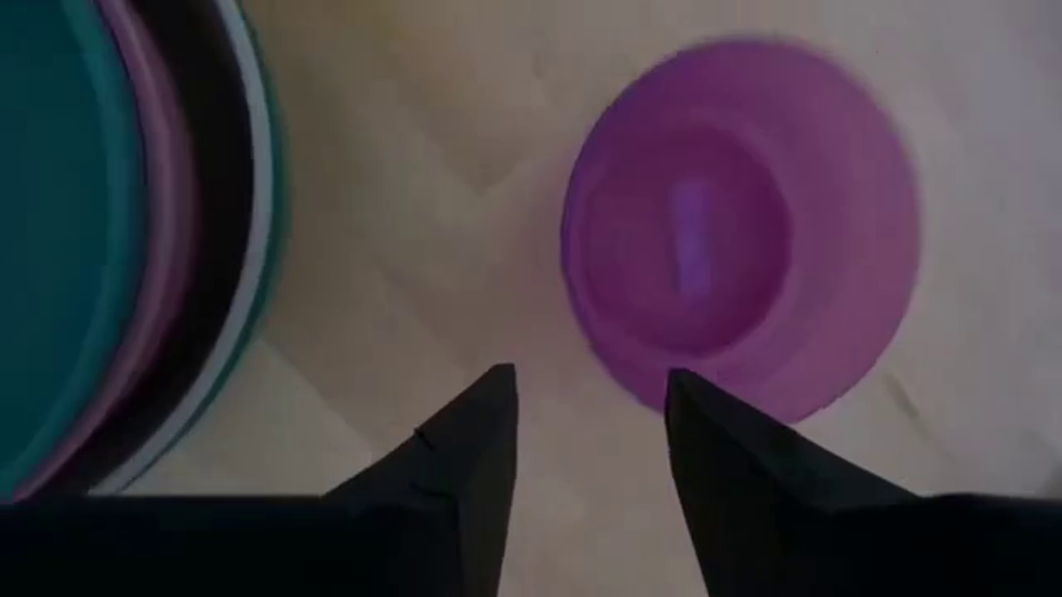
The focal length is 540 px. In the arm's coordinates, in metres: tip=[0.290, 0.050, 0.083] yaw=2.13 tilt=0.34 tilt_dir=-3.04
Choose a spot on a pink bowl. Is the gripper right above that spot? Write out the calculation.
Pink bowl: pixel (739, 234)
Going straight down, the gripper lands at: (525, 336)
Gap right in the image ≈ 0.085 m
Gap up in the image ≈ 0.039 m
Image right, in the arm's axes = (cos(yaw), sin(yaw)) = (cos(2.13), sin(2.13)) = (-0.531, 0.848)
Image up, in the arm's axes = (-sin(yaw), cos(yaw)) = (-0.848, -0.531)
Move = gap right × image right + gap up × image up = 0.085 × (-0.531, 0.848) + 0.039 × (-0.848, -0.531) = (-0.078, 0.051) m
Goal = tip + move = (0.290, 0.050) + (-0.078, 0.051) = (0.212, 0.101) m
Length of the move = √((-0.078)² + 0.051²) = 0.093 m
Lined up (within 0.02 m)? 0.093 ≥ 0.02, so no
